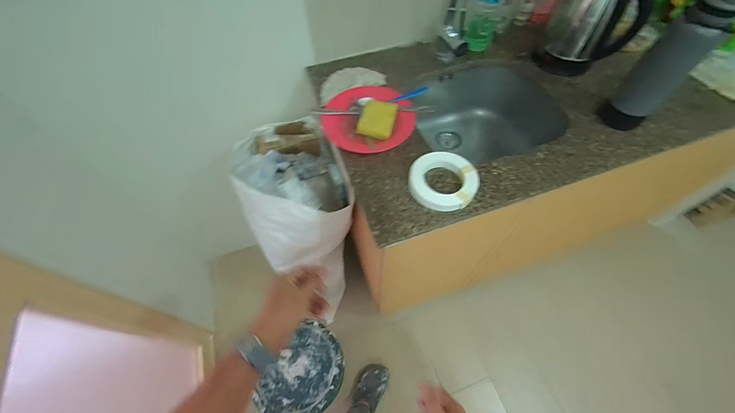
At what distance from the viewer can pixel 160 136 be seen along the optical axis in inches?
39.11

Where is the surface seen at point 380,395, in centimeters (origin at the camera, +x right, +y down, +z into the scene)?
(5.1, 72.4, 118.3)

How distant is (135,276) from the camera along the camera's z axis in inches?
40.26

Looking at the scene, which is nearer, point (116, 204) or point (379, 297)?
point (116, 204)

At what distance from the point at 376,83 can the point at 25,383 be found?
1126 millimetres

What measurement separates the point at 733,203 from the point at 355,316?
1.645 m

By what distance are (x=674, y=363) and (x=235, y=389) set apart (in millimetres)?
1681

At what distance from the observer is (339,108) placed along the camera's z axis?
0.745 meters

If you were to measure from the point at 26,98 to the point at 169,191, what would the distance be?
1.520ft

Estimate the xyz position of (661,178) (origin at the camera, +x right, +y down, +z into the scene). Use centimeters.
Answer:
(139.5, -13.3, 146.5)

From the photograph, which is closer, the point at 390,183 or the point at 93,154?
the point at 390,183

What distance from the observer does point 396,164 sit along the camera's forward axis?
0.692m

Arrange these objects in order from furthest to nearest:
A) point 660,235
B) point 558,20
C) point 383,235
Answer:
1. point 660,235
2. point 558,20
3. point 383,235

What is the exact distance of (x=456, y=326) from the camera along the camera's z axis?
4.455 ft

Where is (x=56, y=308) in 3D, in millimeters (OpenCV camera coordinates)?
(-811, 267, 805)

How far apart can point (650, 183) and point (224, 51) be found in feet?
6.433

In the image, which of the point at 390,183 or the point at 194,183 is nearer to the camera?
the point at 390,183

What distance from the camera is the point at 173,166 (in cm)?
107.9

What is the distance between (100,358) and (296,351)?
0.555 m

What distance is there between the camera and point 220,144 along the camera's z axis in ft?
3.895

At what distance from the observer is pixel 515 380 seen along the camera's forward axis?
3.940ft

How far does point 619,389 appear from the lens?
51.47 inches

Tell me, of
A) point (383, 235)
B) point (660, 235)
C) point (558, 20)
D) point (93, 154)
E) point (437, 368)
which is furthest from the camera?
point (660, 235)
